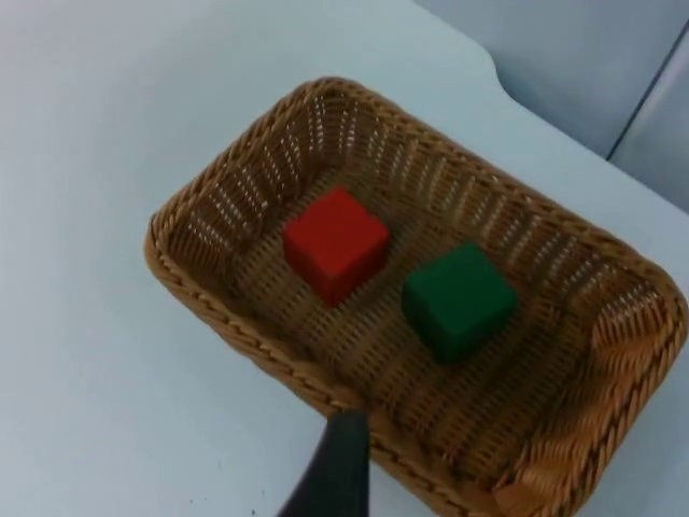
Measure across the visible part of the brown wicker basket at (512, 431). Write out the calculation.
Physical size ≈ 29.1 cm
Opposite edges: (204, 171), (624, 436)
Apparent size = √((624 − 204)² + (436 − 171)²) = 497 px
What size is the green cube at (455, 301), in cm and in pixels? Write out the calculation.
Physical size ≈ 6.5 cm
Opposite edges: (416, 333), (496, 268)
Apparent size = √((496 − 416)² + (333 − 268)²) = 103 px
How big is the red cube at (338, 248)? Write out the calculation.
Physical size ≈ 6.3 cm
Opposite edges: (306, 209), (365, 280)
Apparent size = √((365 − 306)² + (280 − 209)²) = 92 px
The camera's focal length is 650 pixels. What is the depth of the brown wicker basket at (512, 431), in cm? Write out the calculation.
Depth = focal length × physical size / apparent size = 650 × 29.1 / 497 = 38.1 cm
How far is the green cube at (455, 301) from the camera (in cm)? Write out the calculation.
Depth = focal length × physical size / apparent size = 650 × 6.5 / 103 = 41.0 cm
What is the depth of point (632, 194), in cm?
49.2
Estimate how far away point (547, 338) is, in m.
0.430
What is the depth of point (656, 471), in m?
0.404
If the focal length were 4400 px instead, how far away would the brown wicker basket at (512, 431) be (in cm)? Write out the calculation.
Depth = focal length × physical size / apparent size = 4400 × 29.1 / 497 = 257.6 cm
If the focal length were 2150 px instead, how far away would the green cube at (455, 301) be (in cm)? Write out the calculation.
Depth = focal length × physical size / apparent size = 2150 × 6.5 / 103 = 135.7 cm
